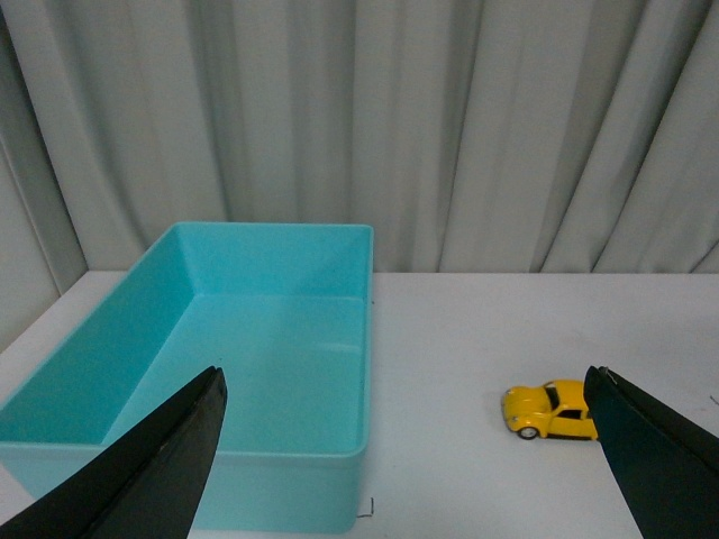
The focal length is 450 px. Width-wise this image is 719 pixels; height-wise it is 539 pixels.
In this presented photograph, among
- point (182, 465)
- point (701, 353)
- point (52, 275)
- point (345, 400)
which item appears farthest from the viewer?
point (52, 275)

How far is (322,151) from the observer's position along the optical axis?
54.6 cm

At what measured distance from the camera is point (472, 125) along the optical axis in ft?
1.674

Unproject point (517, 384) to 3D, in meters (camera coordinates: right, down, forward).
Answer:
(0.161, 0.111, 0.456)

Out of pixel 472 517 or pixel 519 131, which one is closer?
pixel 472 517

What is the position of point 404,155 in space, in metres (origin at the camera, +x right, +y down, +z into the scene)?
(0.056, -0.147, 0.545)

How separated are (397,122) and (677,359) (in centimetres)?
41.4

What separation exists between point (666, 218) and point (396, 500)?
0.520m

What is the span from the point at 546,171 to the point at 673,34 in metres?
0.182

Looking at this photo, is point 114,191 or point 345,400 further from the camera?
point 114,191

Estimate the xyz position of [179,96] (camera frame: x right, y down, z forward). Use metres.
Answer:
(-0.197, -0.198, 0.489)

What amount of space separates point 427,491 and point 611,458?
29.2 cm

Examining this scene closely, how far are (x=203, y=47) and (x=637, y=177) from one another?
1.778 feet

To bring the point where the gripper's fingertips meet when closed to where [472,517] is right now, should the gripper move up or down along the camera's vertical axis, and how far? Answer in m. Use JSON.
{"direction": "down", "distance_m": 0.160}

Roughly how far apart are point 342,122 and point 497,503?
0.421 metres

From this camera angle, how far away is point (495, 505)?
34.3 cm

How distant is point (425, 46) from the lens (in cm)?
47.4

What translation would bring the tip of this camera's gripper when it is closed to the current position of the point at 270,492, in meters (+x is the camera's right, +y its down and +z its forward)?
(-0.065, 0.116, 0.182)

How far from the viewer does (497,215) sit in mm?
583

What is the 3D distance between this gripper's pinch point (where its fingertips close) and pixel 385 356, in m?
0.397

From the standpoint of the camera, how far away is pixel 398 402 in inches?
17.04

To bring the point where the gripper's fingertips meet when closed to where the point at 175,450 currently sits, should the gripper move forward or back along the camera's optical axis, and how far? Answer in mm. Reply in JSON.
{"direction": "back", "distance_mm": 24}

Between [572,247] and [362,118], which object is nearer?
[362,118]

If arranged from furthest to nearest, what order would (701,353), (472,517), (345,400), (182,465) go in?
1. (701,353)
2. (345,400)
3. (472,517)
4. (182,465)

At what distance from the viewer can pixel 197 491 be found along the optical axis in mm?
87

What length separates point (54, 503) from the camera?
0.062m

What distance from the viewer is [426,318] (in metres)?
0.555
